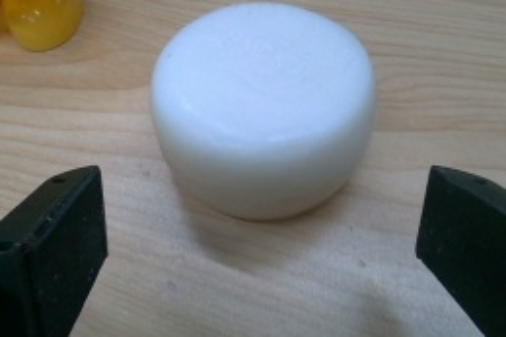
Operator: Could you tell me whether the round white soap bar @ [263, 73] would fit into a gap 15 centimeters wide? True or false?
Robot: True
